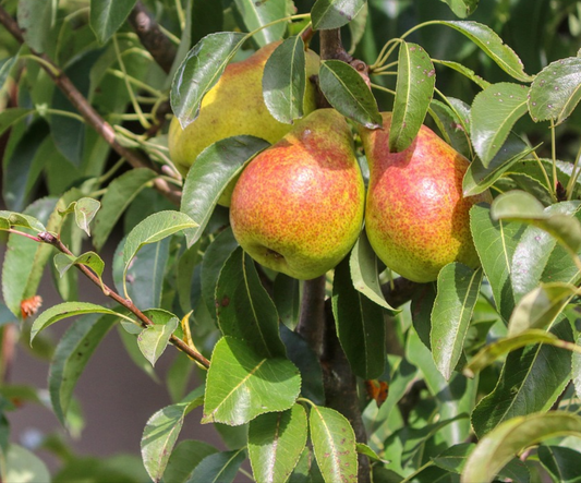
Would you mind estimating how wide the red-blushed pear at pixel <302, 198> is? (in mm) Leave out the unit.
67
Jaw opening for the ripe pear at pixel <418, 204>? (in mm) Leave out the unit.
65
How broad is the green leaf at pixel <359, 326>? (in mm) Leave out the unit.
28
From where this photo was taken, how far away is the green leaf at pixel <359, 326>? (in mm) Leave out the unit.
689
